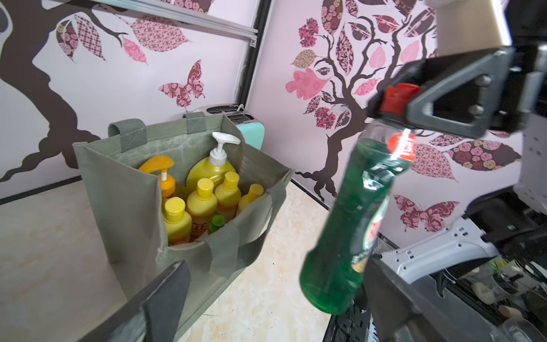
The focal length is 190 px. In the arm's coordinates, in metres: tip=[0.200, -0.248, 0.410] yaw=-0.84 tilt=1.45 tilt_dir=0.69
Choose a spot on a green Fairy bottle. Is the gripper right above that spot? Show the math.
Green Fairy bottle: at (346, 237)
Spot straight below the gripper: below the image
Offset right in the image ≈ 0.067 m
Offset up in the image ≈ 0.048 m
Image right, in the arm's axes = (cos(yaw), sin(yaw)) = (cos(-0.84), sin(-0.84)) = (0.667, -0.745)
Image up, in the arm's axes = (-sin(yaw), cos(yaw)) = (0.745, 0.667)
Move = offset right · image right + offset up · image up = 0.067 · (0.667, -0.745) + 0.048 · (0.745, 0.667) = (0.080, -0.018) m
New position = tip + move = (0.200, -0.248) + (0.080, -0.018) = (0.280, -0.266) m
Length of the move = √(0.080² + (-0.018)²) = 0.082 m
Lined up (within 0.02 m)? 0.082 ≥ 0.02, so no
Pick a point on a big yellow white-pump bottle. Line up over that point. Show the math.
Big yellow white-pump bottle: at (212, 169)
Spot straight below the gripper: below the image
Offset right in the image ≈ -0.083 m
Offset up in the image ≈ 0.279 m
Image right, in the arm's axes = (cos(yaw), sin(yaw)) = (cos(-0.84), sin(-0.84)) = (0.667, -0.745)
Image up, in the arm's axes = (-sin(yaw), cos(yaw)) = (0.745, 0.667)
Move = offset right · image right + offset up · image up = -0.083 · (0.667, -0.745) + 0.279 · (0.745, 0.667) = (0.152, 0.248) m
New position = tip + move = (0.200, -0.248) + (0.152, 0.248) = (0.352, 0.000) m
Length of the move = √(0.152² + 0.248²) = 0.291 m
Lined up before the move (within 0.02 m)? 0.291 ≥ 0.02, so no
